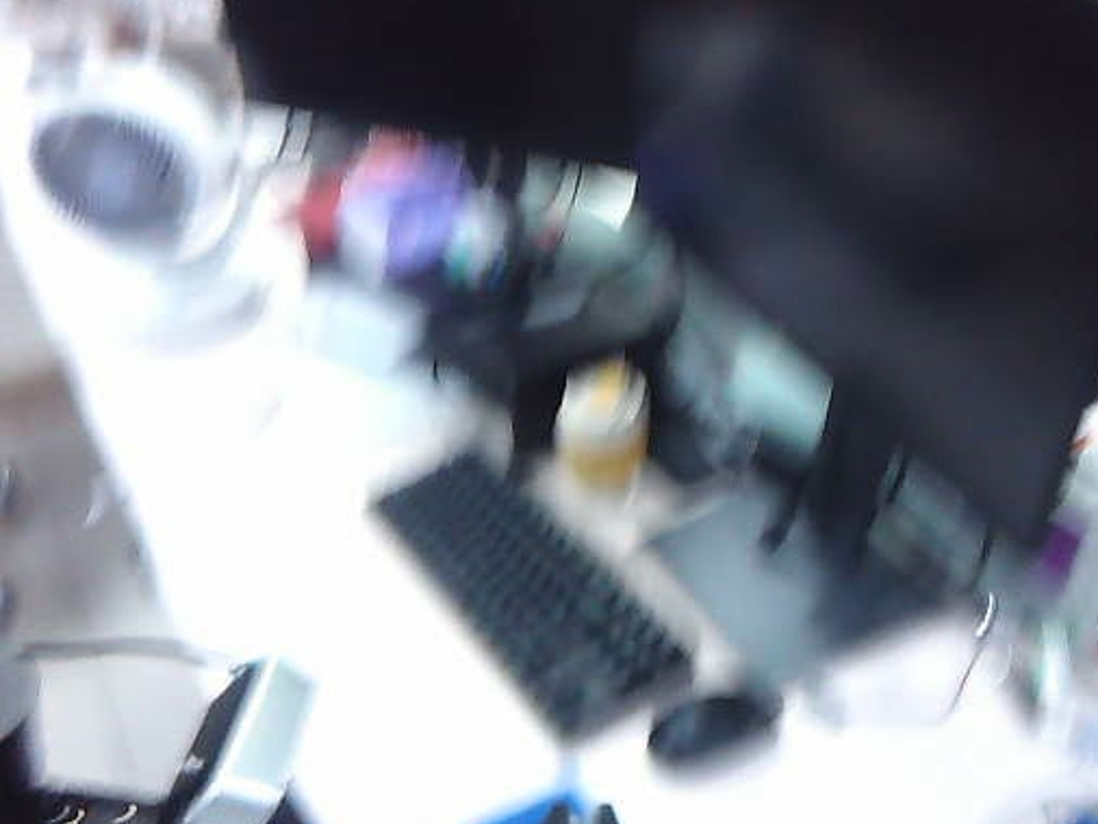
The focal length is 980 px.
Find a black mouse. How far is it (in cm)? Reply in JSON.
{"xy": [715, 723], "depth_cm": 75.3}
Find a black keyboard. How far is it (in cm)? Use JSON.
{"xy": [584, 651], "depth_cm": 80.5}
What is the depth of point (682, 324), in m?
1.107
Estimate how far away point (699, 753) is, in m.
0.736
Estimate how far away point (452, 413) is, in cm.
112.2
